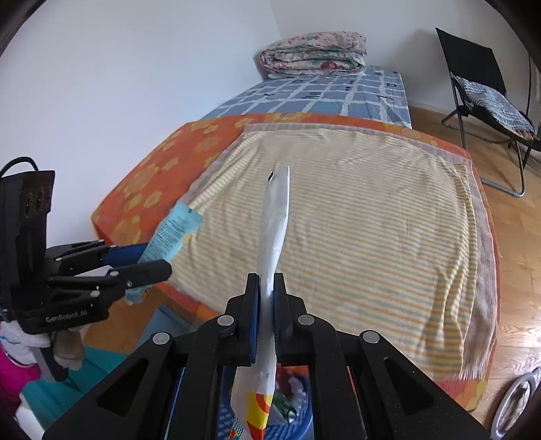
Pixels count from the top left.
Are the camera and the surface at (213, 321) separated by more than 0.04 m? Yes
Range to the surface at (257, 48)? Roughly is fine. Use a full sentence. The range from the camera to the surface at (257, 48) is 1.17 m.
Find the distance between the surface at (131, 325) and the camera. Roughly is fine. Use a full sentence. The range from the camera to the surface at (131, 325) is 0.61 m.
